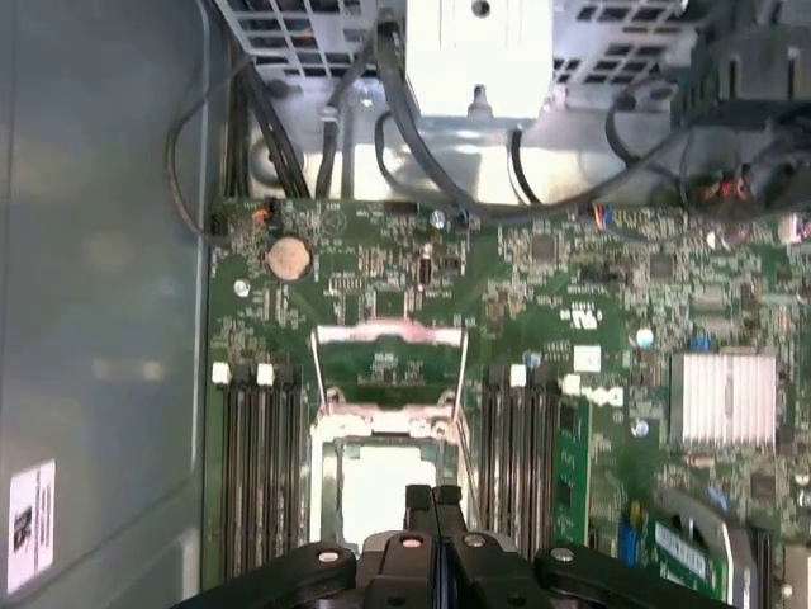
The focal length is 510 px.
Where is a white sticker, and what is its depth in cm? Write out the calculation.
Position in the image: (32, 500)
Edges: (29, 579), (32, 468)
Apparent span = √((32 - 29)² + (579 - 468)²) = 111 px
Actual span ≈ 3.0 cm
Depth = focal length × actual span / apparent span = 510 × 3.0 / 111 = 13.8 cm
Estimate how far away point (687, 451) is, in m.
0.24
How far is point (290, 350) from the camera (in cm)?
24.4
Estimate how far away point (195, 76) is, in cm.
22.9
